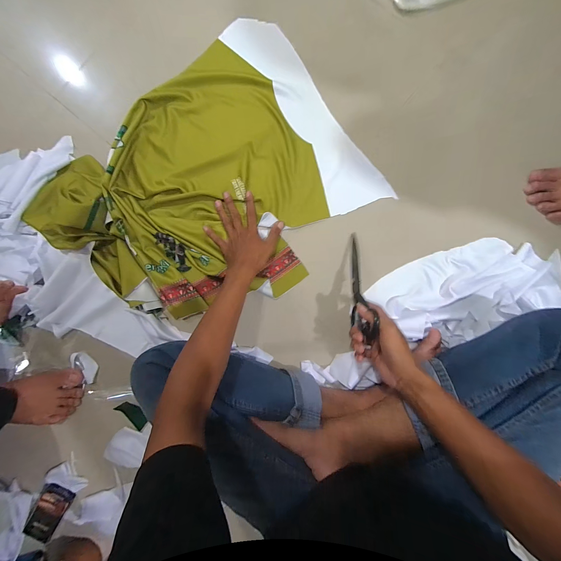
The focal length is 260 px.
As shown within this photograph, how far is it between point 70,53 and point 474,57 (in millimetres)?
1944

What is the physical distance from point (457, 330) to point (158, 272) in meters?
0.591

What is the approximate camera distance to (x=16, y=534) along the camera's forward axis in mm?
491

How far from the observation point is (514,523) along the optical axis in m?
0.292

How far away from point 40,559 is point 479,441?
0.781m

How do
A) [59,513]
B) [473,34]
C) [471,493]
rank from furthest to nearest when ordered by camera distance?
[473,34] > [59,513] > [471,493]

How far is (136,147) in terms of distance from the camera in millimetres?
546

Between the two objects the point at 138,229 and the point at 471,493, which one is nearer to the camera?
the point at 471,493

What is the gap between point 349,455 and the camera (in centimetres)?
39.9

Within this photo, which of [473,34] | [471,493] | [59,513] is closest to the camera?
[471,493]

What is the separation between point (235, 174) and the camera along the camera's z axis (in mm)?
539

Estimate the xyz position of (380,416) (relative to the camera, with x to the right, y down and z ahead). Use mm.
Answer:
(165, 224, 424)

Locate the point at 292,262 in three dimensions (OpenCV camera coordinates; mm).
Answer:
(25, -38, 530)

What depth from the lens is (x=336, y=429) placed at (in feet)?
1.364

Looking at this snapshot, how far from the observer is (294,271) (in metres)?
0.528

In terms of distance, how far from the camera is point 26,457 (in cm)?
49.3

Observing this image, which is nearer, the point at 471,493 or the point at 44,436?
the point at 471,493

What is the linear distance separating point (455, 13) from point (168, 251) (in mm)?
764

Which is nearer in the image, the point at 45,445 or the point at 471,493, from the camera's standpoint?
the point at 471,493

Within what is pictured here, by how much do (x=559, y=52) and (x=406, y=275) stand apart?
0.562 m

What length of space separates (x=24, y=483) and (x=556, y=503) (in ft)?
2.709

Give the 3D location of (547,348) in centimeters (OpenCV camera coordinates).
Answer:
(37.8, 9.7, 36.6)

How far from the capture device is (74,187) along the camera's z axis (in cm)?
49.6
